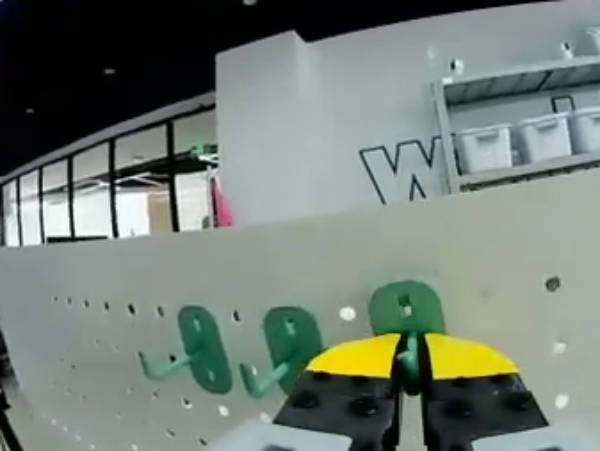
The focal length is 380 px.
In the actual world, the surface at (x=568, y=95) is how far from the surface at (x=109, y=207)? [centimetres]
The distance is about 498.6 centimetres.

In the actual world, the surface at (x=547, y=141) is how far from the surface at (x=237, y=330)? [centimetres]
The distance is about 210.0 centimetres.

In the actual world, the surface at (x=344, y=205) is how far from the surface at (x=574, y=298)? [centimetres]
The distance is about 259.5 centimetres.

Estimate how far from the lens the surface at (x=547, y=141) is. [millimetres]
Looks like 1692 millimetres.

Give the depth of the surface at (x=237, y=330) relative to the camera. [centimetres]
Roughly 16.6 centimetres from the viewpoint.

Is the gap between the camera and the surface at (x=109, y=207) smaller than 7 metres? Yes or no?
yes

